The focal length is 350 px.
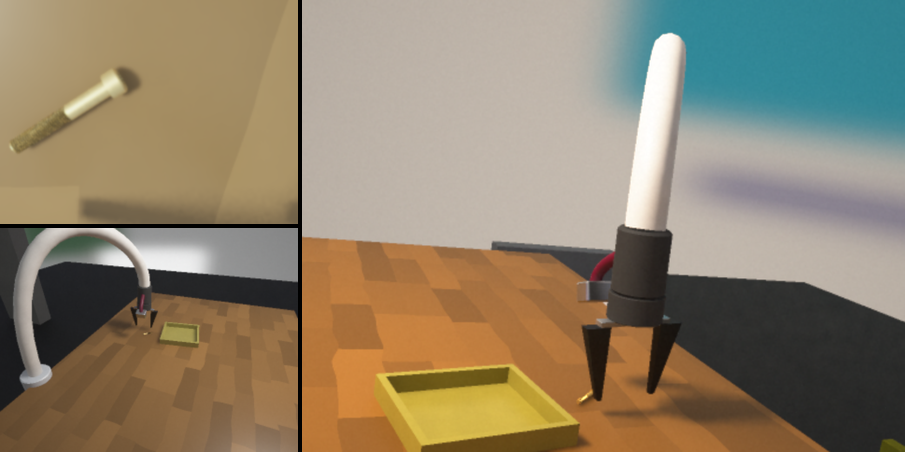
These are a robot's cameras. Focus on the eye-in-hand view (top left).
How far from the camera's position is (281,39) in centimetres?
10.3

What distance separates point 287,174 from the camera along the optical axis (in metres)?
0.118

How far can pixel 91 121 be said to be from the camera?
105 millimetres

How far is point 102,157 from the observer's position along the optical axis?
0.110 metres

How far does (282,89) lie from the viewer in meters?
0.108

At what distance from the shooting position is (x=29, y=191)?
111mm

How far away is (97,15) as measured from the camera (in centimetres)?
9.6

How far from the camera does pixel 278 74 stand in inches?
4.19

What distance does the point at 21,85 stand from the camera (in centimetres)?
10.0
